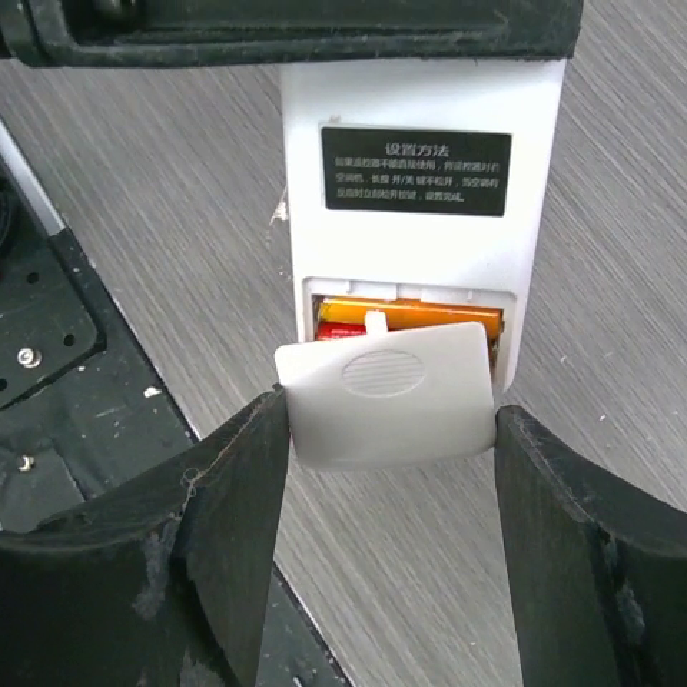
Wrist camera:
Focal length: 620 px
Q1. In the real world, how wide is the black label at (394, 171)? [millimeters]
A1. 17mm, roughly.

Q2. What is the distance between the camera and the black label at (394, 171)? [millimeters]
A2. Maybe 126mm.

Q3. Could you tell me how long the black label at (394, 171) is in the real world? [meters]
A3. About 0.04m.

